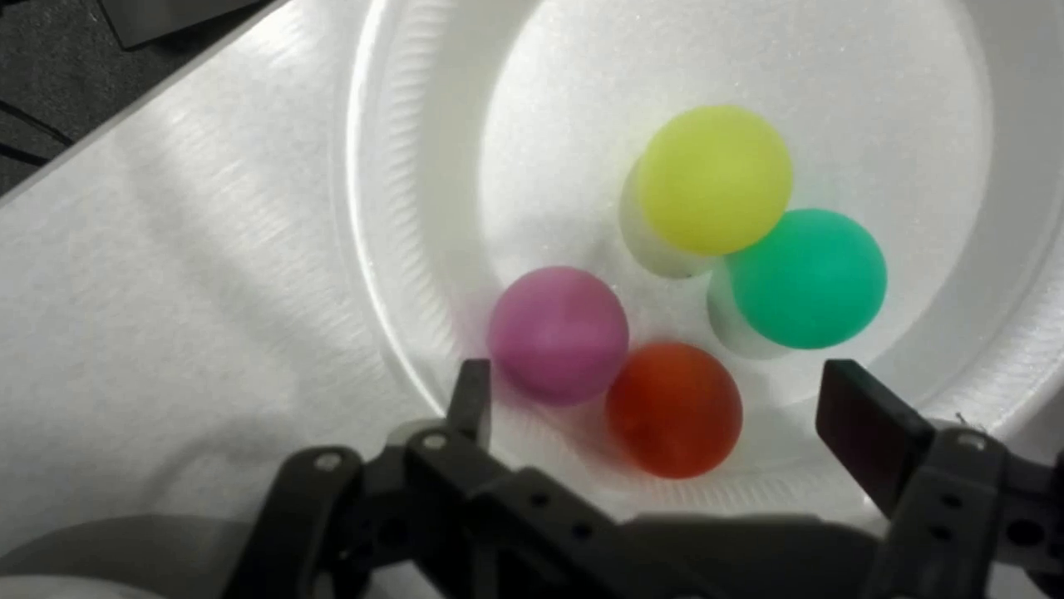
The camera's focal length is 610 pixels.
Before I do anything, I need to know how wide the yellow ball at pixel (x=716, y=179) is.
roughly 3.9 cm
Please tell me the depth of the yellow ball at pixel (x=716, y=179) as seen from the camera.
roughly 15.1 cm
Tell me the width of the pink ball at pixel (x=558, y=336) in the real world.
roughly 3.8 cm
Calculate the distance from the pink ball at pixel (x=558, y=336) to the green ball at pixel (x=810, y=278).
roughly 6.8 cm
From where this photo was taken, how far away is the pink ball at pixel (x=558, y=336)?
roughly 15.5 cm
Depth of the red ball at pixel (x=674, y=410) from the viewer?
roughly 16.4 cm
